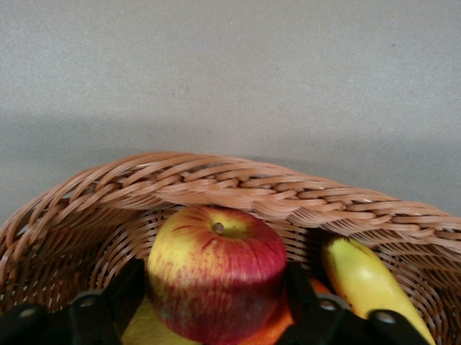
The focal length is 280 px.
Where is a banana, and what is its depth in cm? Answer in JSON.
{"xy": [359, 277], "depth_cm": 15.8}
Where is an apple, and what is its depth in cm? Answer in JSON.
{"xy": [217, 261], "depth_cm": 12.6}
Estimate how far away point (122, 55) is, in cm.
17.4
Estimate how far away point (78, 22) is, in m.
0.170
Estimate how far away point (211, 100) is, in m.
0.179
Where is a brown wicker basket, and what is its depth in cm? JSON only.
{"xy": [70, 238], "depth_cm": 15.9}
